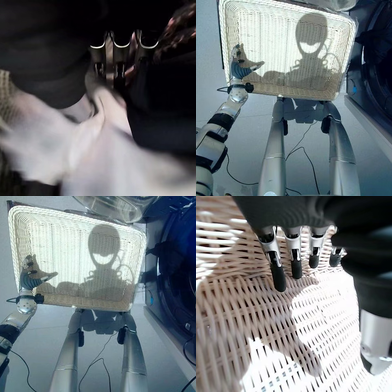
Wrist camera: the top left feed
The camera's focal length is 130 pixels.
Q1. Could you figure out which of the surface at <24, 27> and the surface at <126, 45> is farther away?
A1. surface at <126, 45>

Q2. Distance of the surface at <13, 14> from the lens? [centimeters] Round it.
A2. 6

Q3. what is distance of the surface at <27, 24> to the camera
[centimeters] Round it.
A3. 7

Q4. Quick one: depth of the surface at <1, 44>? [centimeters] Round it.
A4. 8

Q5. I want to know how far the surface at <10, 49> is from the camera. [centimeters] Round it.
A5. 8

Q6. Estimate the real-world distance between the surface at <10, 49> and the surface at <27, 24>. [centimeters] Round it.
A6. 2

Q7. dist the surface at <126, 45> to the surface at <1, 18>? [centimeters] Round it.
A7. 7

